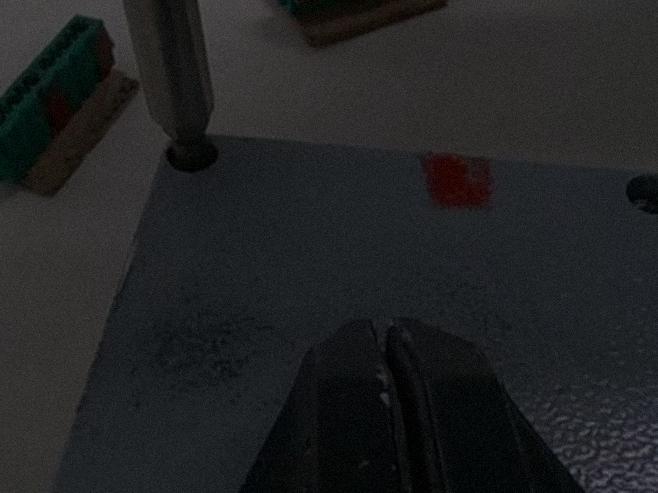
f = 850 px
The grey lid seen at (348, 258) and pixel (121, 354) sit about 3 centimeters from each other.
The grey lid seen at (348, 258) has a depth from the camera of 11 centimeters.
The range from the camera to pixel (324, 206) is 12 centimeters.
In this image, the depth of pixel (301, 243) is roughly 12 centimeters.
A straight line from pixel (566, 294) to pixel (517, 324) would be 1 centimeter long.
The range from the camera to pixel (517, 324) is 11 centimeters.
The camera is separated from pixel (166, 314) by 11 centimeters.
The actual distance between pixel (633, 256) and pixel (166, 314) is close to 6 centimeters.
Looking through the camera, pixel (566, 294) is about 11 centimeters away.
